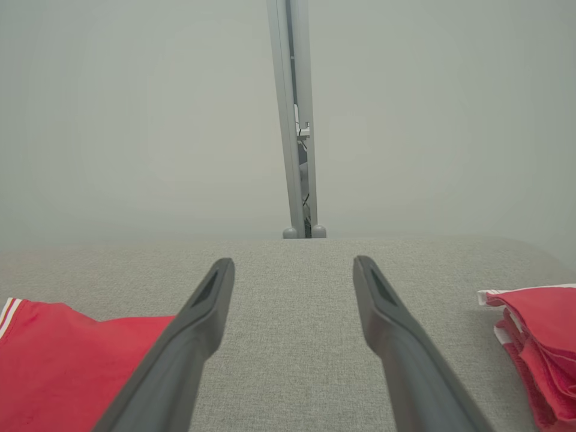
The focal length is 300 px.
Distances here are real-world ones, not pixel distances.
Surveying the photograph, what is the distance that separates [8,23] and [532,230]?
129.9 centimetres

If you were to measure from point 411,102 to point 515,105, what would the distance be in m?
0.213

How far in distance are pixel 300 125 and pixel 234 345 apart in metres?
0.534

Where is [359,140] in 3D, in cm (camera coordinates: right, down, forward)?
(16.0, -17.1, 68.1)

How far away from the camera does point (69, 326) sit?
264 mm

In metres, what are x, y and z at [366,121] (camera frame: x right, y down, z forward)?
(0.172, -0.207, 0.664)

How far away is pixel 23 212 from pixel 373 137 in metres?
0.971

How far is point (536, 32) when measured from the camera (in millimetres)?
559

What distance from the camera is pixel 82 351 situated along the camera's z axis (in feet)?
0.790

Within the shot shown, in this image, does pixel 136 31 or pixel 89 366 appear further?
pixel 136 31

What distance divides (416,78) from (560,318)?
0.545m

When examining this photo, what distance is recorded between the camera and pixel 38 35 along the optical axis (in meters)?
0.646

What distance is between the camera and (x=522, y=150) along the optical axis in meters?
0.646

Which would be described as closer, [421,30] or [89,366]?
[89,366]

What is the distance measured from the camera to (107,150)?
740mm

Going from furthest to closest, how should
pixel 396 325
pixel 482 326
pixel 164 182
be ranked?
pixel 164 182, pixel 482 326, pixel 396 325

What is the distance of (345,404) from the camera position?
0.723ft

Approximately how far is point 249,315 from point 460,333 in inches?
8.39

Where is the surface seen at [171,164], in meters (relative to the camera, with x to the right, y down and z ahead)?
(-0.288, -0.128, 0.742)

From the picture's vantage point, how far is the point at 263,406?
0.733 ft

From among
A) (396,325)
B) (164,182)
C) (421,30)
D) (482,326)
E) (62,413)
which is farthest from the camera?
(164,182)

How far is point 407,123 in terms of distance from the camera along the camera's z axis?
654 millimetres
